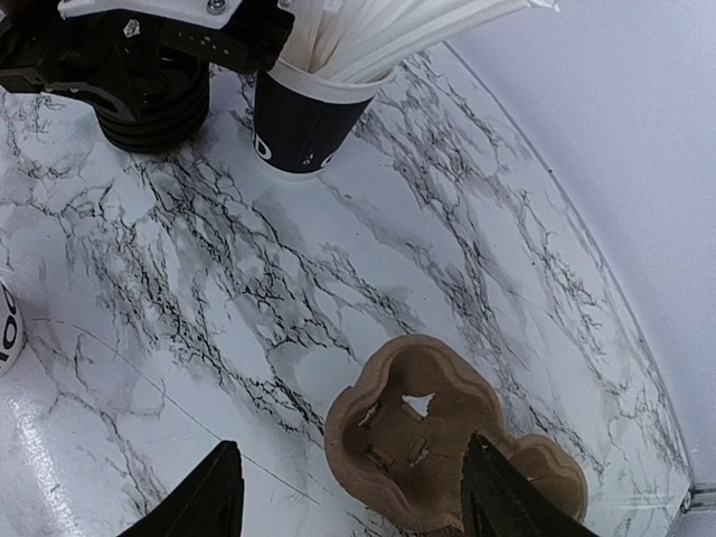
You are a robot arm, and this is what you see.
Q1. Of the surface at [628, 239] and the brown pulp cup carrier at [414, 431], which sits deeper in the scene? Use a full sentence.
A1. Given the surface at [628, 239] and the brown pulp cup carrier at [414, 431], the farther one from the lens is the surface at [628, 239].

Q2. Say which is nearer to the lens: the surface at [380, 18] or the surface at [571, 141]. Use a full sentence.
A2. Of the surface at [380, 18] and the surface at [571, 141], the one in front from the camera's view is the surface at [380, 18].

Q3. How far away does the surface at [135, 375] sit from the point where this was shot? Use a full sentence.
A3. The photo places the surface at [135, 375] at a depth of 198 millimeters.

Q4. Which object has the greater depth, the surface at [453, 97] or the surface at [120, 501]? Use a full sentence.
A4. When the surface at [453, 97] and the surface at [120, 501] are compared by camera distance, the farther is the surface at [453, 97].

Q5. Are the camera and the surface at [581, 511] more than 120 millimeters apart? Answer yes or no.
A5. Yes.

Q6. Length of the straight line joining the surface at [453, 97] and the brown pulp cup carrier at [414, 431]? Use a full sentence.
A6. Measured point to point, the surface at [453, 97] and the brown pulp cup carrier at [414, 431] are 369 millimeters apart.

